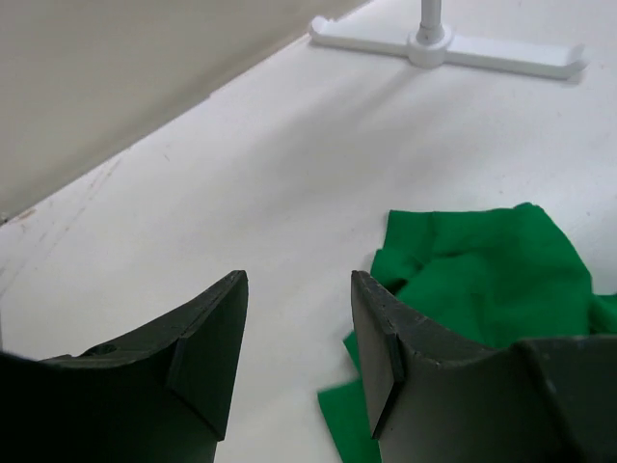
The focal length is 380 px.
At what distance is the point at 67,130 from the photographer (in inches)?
21.68

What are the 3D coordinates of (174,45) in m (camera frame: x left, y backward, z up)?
(0.196, -0.539, 0.275)

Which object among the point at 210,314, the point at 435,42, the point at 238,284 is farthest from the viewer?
the point at 435,42

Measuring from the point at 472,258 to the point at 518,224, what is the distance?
51mm

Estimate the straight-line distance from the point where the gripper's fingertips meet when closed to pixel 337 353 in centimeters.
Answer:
24.6

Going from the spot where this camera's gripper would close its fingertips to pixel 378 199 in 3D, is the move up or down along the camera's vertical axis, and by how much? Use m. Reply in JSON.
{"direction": "up", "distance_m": 0.060}

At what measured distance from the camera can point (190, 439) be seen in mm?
83

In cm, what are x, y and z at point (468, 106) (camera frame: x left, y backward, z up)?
(-19.4, -46.4, 16.1)

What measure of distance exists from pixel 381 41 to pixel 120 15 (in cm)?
34.9

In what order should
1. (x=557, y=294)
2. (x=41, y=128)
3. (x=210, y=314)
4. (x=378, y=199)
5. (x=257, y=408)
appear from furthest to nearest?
(x=41, y=128)
(x=378, y=199)
(x=257, y=408)
(x=557, y=294)
(x=210, y=314)

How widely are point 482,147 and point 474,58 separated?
13.2 centimetres

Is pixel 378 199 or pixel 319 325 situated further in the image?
pixel 378 199

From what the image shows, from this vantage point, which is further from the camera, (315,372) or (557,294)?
(315,372)

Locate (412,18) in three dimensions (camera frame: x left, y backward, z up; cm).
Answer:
(-15.1, -56.0, 32.6)

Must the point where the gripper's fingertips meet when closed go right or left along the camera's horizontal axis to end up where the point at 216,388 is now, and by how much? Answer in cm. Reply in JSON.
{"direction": "left", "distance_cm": 2.0}

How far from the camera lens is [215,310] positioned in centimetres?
10.3

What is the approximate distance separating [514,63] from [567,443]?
53.9 centimetres

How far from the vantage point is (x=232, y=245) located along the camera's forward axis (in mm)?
457

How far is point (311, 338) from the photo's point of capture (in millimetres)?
385

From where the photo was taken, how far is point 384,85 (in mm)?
513

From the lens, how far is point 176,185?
52.2 cm

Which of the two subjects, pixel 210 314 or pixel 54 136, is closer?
pixel 210 314

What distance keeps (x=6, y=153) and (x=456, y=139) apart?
2.020 feet

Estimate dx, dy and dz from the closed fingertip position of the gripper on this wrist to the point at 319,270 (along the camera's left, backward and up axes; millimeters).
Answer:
(-15, -266, -21)

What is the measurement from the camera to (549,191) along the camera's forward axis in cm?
39.2

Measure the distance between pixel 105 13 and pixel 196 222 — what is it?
0.286 m

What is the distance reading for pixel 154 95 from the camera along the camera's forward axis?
0.577m
